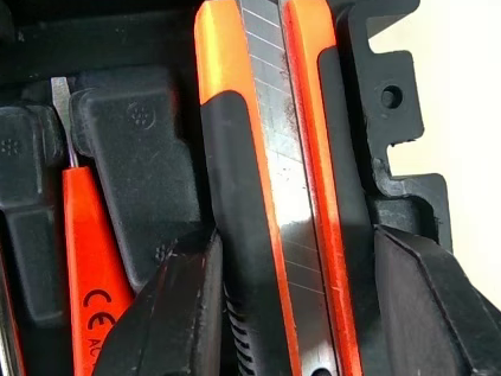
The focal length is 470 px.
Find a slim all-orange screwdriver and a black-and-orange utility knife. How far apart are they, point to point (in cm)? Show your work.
Slim all-orange screwdriver: pixel (92, 262), depth: about 9.6 cm
Black-and-orange utility knife: pixel (280, 215), depth: about 10.4 cm
Offset in the image plane: about 4.0 cm
Depth offset = 10.4 - 9.6 = 0.8 cm
Total distance = sqrt(offset in the image plane^2 + depth offset^2) = sqrt(4.0^2 + 0.8^2) = 4.1 cm
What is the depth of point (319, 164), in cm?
10.4
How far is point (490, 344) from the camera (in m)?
0.064
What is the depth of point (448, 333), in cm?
6.6
